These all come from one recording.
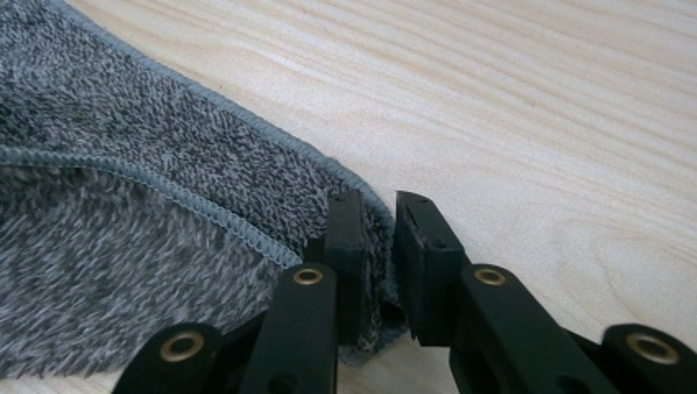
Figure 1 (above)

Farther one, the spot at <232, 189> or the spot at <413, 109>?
The spot at <413, 109>.

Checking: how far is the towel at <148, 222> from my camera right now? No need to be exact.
10 cm.

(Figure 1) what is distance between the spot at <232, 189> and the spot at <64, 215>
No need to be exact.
5 cm.

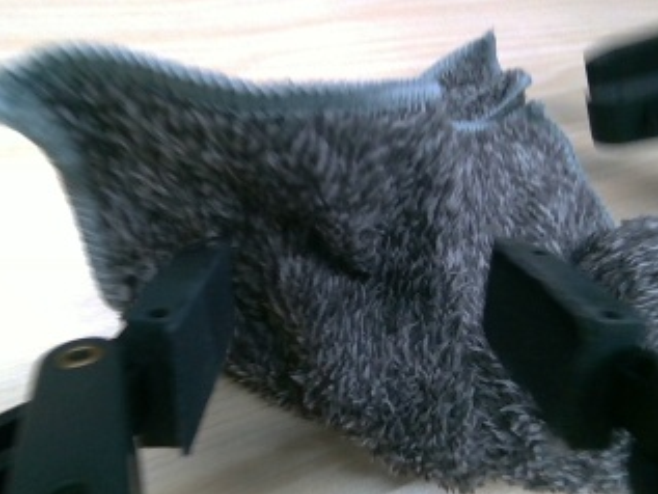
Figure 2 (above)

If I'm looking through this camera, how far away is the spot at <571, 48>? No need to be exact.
28 cm.

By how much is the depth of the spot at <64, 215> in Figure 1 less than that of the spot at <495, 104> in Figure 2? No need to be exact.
13 cm.

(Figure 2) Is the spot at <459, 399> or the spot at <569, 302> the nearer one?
The spot at <569, 302>.

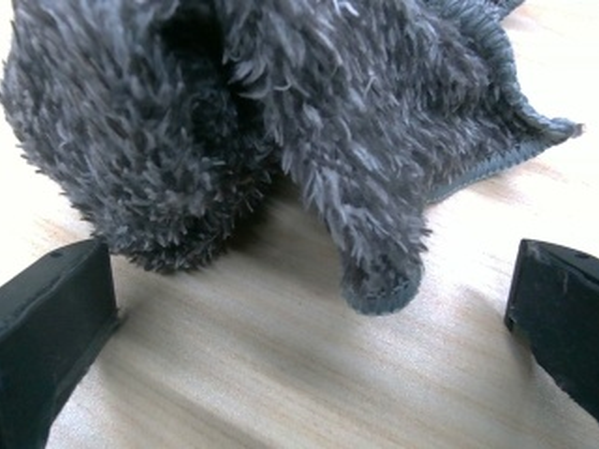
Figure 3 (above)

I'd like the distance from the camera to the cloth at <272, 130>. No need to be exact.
6 cm.

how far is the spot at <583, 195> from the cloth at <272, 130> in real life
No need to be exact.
10 cm.

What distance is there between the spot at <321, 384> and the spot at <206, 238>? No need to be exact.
4 cm.

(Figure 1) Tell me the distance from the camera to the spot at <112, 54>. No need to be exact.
13 cm.

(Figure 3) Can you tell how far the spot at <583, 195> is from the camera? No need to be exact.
12 cm.

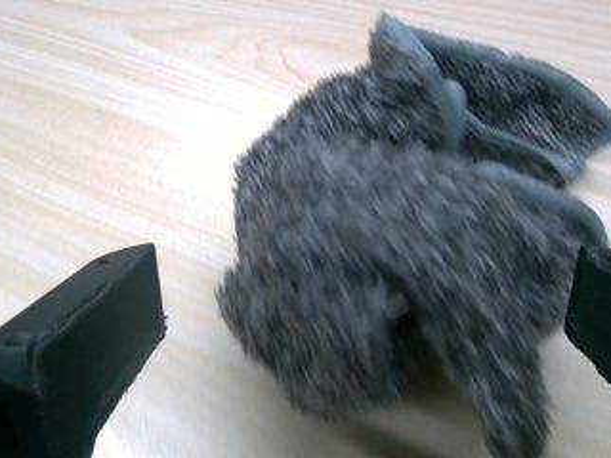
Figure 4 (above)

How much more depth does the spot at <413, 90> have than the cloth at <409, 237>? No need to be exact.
4 cm.

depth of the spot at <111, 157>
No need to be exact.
20 cm.

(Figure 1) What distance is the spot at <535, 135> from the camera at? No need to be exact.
13 cm.

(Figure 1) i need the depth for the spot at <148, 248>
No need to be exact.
10 cm.

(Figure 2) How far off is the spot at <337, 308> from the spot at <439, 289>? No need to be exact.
3 cm.

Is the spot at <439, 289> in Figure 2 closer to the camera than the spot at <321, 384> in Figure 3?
No.

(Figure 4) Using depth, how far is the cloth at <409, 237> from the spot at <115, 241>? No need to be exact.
13 cm.

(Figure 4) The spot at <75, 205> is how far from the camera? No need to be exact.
18 cm.

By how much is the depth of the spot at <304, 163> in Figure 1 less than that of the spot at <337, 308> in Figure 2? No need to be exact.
2 cm.

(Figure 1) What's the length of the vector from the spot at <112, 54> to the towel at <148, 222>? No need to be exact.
8 cm.

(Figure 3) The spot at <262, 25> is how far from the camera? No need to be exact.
5 cm.

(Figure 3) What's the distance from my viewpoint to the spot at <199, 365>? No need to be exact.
9 cm.

